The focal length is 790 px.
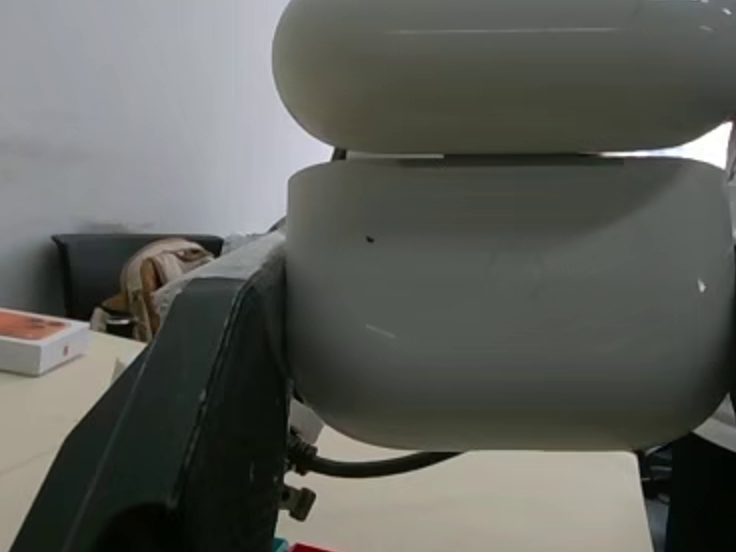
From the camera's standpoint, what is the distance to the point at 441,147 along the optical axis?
8.8cm

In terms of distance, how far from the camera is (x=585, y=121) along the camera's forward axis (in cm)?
8.2

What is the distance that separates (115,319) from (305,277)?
44.94 inches

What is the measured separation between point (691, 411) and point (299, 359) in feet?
0.144

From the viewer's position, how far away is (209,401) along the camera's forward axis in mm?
67

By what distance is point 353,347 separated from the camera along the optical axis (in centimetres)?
8.9

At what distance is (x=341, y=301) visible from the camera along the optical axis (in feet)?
0.294

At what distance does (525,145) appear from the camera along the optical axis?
3.39 inches

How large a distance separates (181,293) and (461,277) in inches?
1.17

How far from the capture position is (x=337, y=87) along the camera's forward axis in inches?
3.29

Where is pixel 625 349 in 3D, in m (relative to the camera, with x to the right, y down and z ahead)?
(0.027, 0.008, 0.083)

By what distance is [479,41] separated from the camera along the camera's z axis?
79 mm

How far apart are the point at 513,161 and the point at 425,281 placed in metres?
0.017

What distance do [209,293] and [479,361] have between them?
0.029 m

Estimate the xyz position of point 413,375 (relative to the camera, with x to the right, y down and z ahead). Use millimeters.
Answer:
(5, 11, 87)

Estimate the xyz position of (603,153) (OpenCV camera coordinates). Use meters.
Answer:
(0.026, -0.014, 0.087)

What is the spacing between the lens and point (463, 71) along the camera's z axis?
0.262 ft
